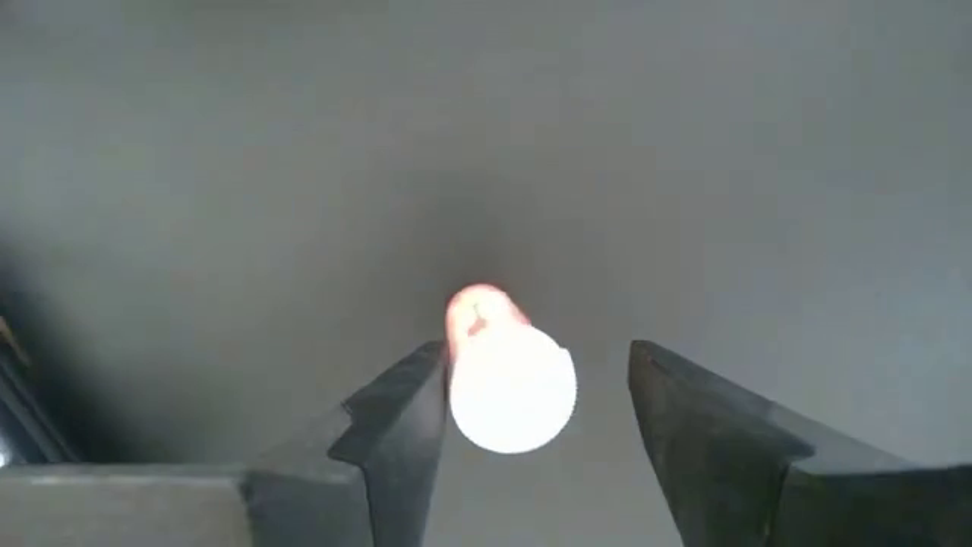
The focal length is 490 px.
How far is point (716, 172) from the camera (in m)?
0.168
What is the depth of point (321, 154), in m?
0.152
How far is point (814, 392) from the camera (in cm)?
18.8
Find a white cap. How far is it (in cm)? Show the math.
Location: (514, 379)
Edges: (513, 324), (513, 453)
Span in the image = 453 - 324 = 129 px
True span ≈ 2.8 cm
Distance from the camera = focal length × true span / span in the image = 490 × 2.8 / 129 = 10.6 cm
